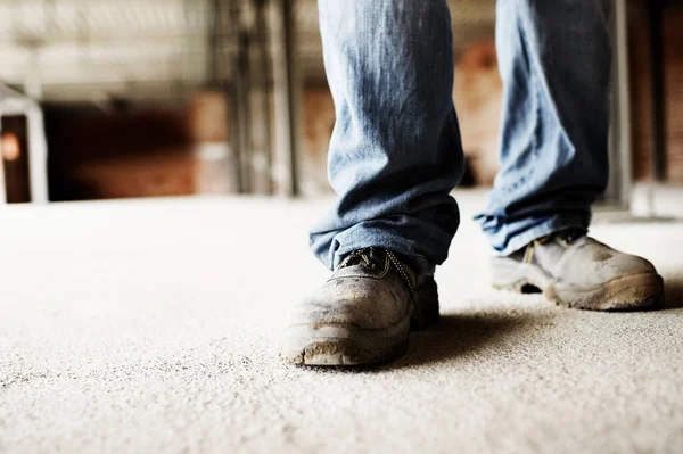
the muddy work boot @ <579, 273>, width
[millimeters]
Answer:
Around 121 mm
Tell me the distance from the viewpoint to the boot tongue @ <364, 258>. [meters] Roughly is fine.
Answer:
Around 1.36 m
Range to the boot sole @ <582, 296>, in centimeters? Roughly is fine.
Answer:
Around 148 cm
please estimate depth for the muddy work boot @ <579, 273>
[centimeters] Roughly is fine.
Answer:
Around 149 cm
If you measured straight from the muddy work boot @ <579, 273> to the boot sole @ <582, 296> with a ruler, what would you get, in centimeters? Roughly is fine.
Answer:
Around 4 cm
